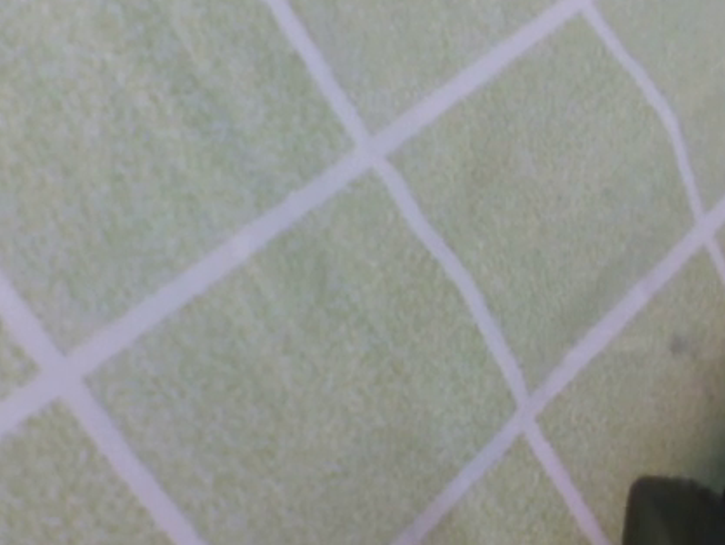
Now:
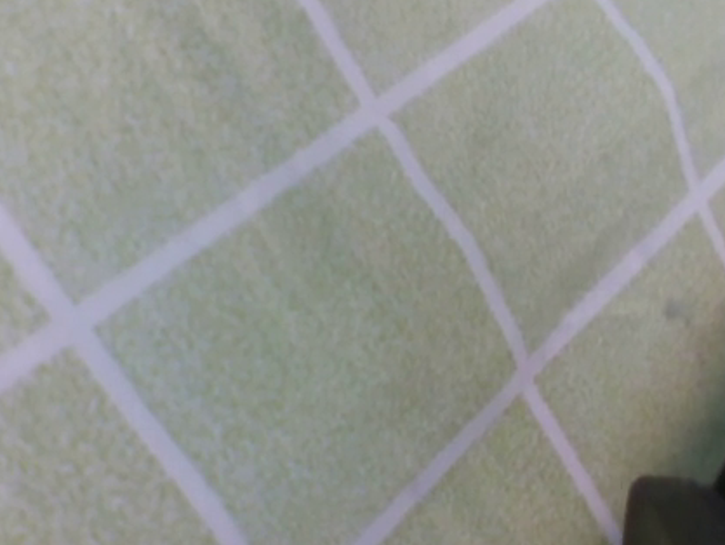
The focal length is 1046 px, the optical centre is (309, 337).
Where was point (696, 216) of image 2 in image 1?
[702, 249]
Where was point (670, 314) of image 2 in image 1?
[676, 349]
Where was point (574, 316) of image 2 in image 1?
[576, 353]
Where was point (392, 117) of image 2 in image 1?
[388, 157]
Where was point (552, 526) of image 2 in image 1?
out of view
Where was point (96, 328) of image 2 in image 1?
[86, 378]
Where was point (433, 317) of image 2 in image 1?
[430, 358]
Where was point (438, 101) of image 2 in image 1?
[435, 140]
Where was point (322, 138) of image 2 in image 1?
[316, 180]
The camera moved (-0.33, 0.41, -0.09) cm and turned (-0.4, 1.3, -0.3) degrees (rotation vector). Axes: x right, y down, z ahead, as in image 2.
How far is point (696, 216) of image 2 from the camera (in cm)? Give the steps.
Match in image 1: (702, 249)
Lens distortion: small
With the camera's turn undone = (702, 249) rotated by (0.4, -1.3, 0.3) degrees = (676, 244)
Parallax in y = 244 - 216 = 28 px
Pixels from centre = 244 - 337 = -93 px
Depth = (focal length * move down - pixels from centre * move ahead) / parallax = (1046 * 0.41 - (-93) * (-0.09)) / 28 = (428.86 - 8.37) / 28 = 420.49 / 28 = 15.0 cm
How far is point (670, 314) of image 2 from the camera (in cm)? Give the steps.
Match in image 1: (676, 349)
Lens distortion: small
With the camera's turn undone = (676, 349) rotated by (0.4, -1.3, 0.3) degrees = (649, 343)
Parallax in y = 343 - 314 = 29 px
Pixels from centre = 343 - 337 = 6 px
Depth = (focal length * move down - pixels from centre * move ahead) / parallax = (1046 * 0.41 - 6 * (-0.09)) / 29 = (428.86 - (-0.54)) / 29 = 429.4 / 29 = 14.8 cm
